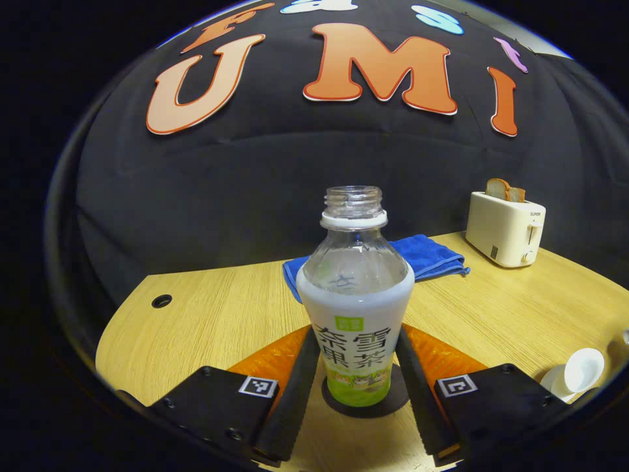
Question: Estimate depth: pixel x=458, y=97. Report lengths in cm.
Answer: About 34.4 centimeters from the camera.

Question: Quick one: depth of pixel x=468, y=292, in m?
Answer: 0.265 meters, roughly.

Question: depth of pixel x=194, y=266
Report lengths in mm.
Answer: Maybe 470 millimeters.

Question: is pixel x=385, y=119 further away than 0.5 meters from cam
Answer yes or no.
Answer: No

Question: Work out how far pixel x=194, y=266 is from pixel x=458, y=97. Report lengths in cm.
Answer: approx 85.9 centimeters

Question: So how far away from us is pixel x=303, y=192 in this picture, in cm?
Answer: Roughly 43.2 centimeters.

